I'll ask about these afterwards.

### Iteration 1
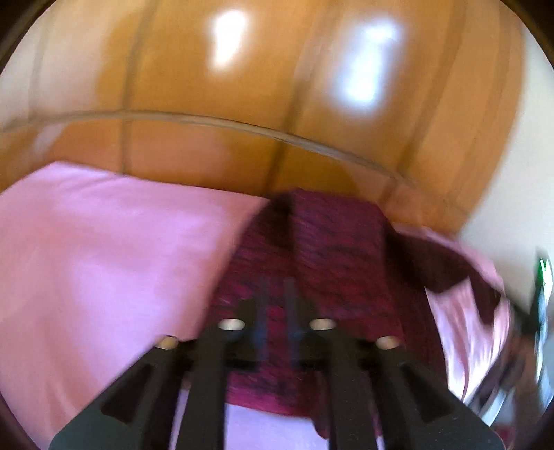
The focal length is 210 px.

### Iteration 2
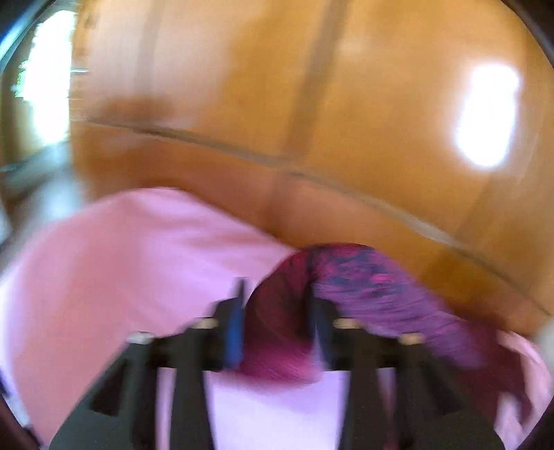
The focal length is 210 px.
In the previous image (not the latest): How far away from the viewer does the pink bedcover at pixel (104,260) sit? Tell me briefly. 0.248m, roughly.
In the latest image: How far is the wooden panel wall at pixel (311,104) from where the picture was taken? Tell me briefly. I'd say 0.321m.
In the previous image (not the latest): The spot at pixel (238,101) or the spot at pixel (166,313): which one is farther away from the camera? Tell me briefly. The spot at pixel (238,101) is further away.
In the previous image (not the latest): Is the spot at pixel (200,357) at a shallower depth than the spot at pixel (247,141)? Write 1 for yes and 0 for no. 1
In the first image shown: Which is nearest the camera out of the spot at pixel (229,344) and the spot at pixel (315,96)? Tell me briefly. That would be the spot at pixel (229,344).
